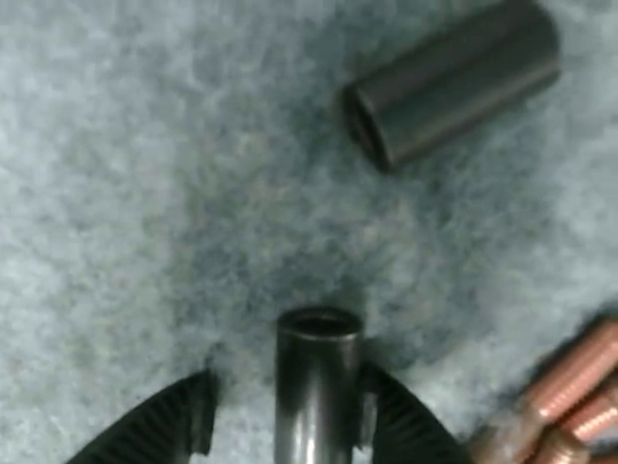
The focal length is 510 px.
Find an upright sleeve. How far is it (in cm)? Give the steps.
Location: (319, 395)
Opposite edges: (276, 395), (361, 397)
Size in the image = √((361 − 276)² + (397 − 395)²) = 85 px
Real size ≈ 1.8 cm
Distance from the camera = focal length × real size / size in the image = 510 × 1.8 / 85 = 10.8 cm
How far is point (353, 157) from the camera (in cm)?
9.9
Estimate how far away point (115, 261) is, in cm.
10.5
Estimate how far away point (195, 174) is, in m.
0.10
